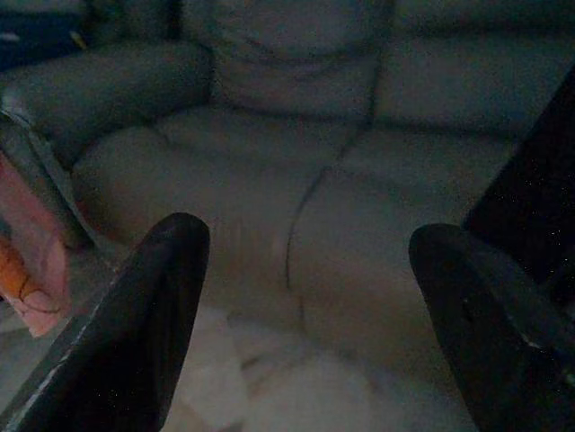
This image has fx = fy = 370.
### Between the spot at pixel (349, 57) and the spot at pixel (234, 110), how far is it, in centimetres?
About 32.2 centimetres

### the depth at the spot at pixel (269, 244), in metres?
About 0.587 metres

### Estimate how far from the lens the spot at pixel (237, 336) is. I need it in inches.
About 34.6 inches

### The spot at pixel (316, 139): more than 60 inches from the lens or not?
No

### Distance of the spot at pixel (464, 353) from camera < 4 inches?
Yes

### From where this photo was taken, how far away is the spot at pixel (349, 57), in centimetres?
About 89.8 centimetres

